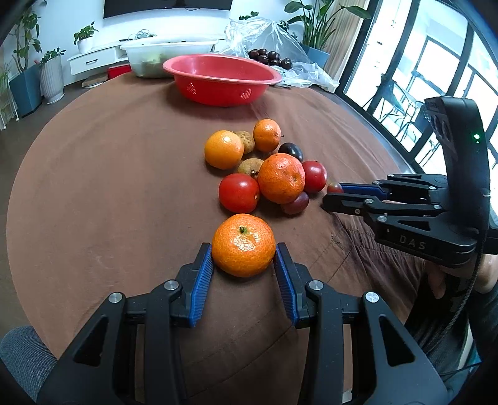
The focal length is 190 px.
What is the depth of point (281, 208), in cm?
16.9
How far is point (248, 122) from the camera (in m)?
0.25
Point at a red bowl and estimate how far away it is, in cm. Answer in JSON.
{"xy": [211, 79], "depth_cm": 19.9}
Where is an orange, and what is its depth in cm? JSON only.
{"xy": [242, 245], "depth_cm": 10.4}
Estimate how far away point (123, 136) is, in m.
0.19
